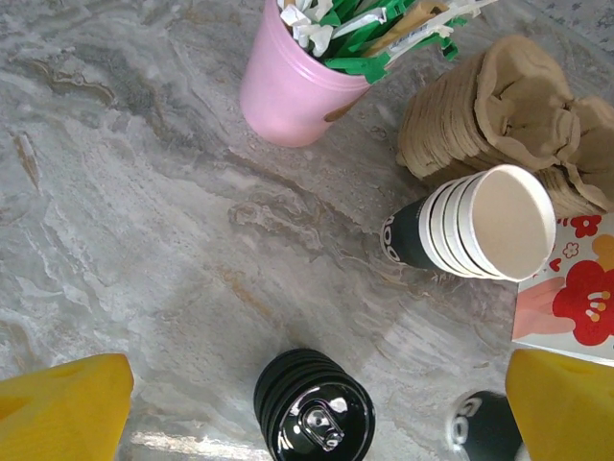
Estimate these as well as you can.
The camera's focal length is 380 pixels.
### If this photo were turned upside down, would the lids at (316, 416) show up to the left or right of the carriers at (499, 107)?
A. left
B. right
B

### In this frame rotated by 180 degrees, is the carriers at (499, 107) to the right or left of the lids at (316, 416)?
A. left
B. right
A

